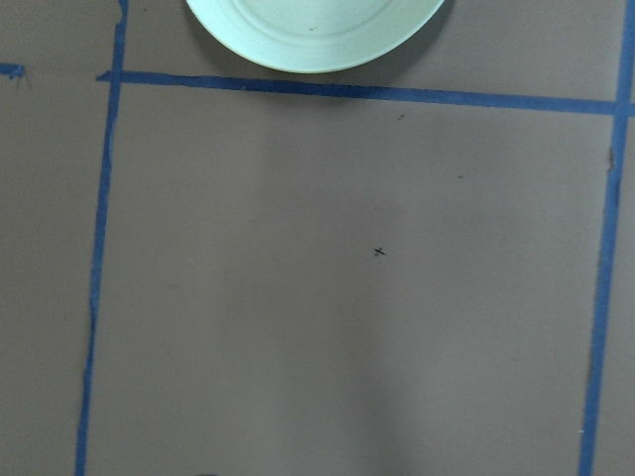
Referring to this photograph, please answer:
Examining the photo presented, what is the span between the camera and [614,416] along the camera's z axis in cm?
33.9

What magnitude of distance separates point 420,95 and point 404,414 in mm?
250

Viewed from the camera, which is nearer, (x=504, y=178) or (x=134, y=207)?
(x=504, y=178)

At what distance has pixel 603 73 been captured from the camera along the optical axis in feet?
1.122

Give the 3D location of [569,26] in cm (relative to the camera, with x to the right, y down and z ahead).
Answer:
(18.9, -15.9, 34.5)

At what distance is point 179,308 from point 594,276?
328 mm

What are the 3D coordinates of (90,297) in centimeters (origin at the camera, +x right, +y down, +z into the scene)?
(-19.8, 5.3, 39.8)

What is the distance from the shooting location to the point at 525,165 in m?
0.349

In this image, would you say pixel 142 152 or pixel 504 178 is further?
pixel 142 152

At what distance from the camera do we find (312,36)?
0.364 m

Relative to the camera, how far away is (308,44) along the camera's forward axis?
362 millimetres

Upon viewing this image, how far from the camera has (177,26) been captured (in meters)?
0.388

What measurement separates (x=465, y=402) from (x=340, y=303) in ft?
0.399

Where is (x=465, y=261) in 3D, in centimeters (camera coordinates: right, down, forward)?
(11.4, 1.9, 35.4)

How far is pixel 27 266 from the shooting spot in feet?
1.335

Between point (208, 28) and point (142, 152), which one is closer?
point (208, 28)

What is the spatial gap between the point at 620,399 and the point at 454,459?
13.0 centimetres

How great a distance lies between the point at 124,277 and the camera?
1.291ft

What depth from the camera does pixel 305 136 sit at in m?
0.372

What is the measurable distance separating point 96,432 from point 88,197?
0.670 feet

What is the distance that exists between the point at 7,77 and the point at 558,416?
21.30 inches
